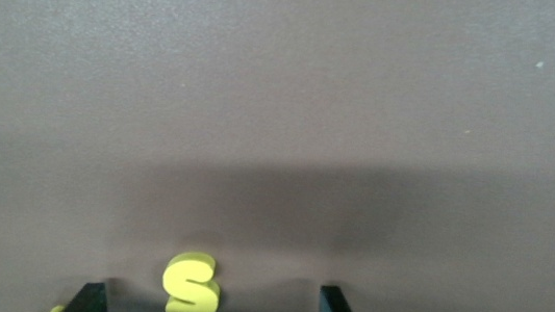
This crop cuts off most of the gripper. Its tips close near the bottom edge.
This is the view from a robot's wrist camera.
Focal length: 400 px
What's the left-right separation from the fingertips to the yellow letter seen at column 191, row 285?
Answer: 0.3 in to the left.
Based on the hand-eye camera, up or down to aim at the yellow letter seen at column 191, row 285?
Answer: Camera frame says up.
